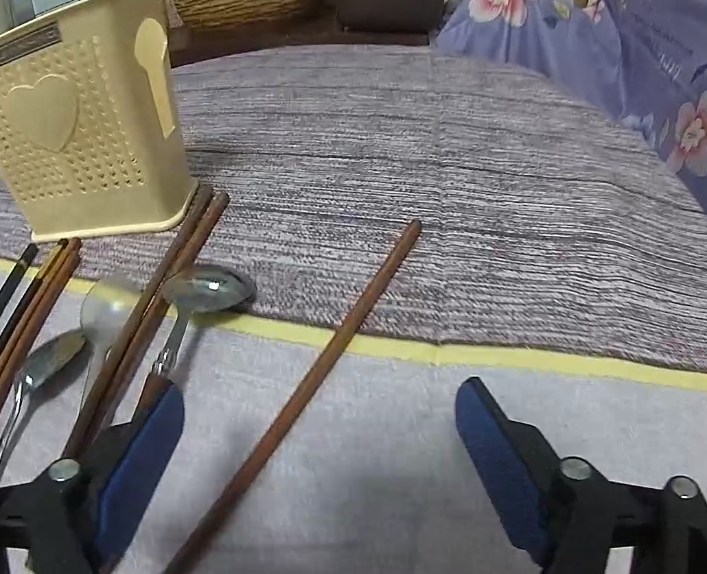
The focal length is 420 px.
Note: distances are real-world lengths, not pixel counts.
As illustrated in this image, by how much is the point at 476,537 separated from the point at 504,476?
57 millimetres

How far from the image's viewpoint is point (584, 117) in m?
0.37

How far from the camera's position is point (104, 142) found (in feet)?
0.67

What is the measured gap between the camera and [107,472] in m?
0.07

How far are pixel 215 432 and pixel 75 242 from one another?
0.18 metres

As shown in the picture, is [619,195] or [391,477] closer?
[391,477]

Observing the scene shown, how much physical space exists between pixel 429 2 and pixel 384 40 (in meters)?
0.12

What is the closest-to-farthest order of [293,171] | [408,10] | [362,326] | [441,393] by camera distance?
[441,393] < [362,326] < [293,171] < [408,10]

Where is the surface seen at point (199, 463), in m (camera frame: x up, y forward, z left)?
(-0.069, 0.144, 0.058)

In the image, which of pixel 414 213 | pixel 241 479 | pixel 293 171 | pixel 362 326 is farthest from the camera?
pixel 293 171

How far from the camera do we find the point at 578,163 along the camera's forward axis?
0.965 feet

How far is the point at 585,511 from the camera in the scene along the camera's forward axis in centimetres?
6.1

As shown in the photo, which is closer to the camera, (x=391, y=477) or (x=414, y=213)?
(x=391, y=477)

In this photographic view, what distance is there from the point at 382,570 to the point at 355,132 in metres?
0.32

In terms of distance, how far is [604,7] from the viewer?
2.359 feet

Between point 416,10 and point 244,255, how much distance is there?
66.6cm

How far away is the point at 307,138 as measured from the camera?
1.104ft

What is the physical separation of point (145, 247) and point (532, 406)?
231 mm

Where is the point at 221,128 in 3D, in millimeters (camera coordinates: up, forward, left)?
(148, 362, 122)

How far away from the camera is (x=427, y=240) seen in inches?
9.29

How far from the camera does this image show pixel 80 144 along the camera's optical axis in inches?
7.98

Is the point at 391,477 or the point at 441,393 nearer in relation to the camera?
the point at 391,477

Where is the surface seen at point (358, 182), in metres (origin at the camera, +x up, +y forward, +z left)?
(0.071, 0.281, -0.004)
